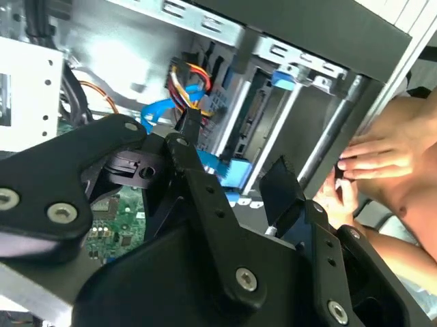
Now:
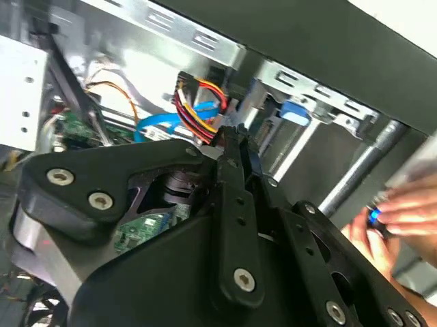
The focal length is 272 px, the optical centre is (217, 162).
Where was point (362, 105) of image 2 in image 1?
[336, 65]
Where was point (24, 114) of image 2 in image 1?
[44, 117]
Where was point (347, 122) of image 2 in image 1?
[323, 82]
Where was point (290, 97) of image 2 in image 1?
[279, 66]
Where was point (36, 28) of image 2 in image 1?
[37, 30]
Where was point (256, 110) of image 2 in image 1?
[249, 83]
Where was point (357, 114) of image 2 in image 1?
[332, 74]
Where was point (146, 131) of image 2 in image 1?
hidden
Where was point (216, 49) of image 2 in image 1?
[221, 31]
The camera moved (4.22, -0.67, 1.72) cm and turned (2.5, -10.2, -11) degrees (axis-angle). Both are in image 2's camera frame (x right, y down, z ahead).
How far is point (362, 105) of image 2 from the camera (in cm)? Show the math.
In image 1: (336, 65)
Lens distortion: small
Without the rotation = (336, 65) rotated by (-2.5, 10.2, 11) degrees = (414, 100)
Shift in x = 414 - 362 = 52 px
Pixels from centre = 414 - 217 = 197 px
Depth = (focal length * move right - pixels from centre * move ahead) / shift = (272 * 4.22 - 197 * 1.72) / 52 = (1147.84 - 338.84) / 52 = 809 / 52 = 15.6 cm
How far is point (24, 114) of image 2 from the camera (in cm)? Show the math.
In image 1: (44, 117)
Lens distortion: small
Without the rotation = (44, 117) rotated by (-2.5, 10.2, 11) degrees = (116, 108)
Shift in x = 116 - 24 = 92 px
Pixels from centre = 116 - 217 = -101 px
Depth = (focal length * move right - pixels from centre * move ahead) / shift = (272 * 4.22 - (-101) * 1.72) / 92 = (1147.84 - (-173.72)) / 92 = 1321.56 / 92 = 14.4 cm
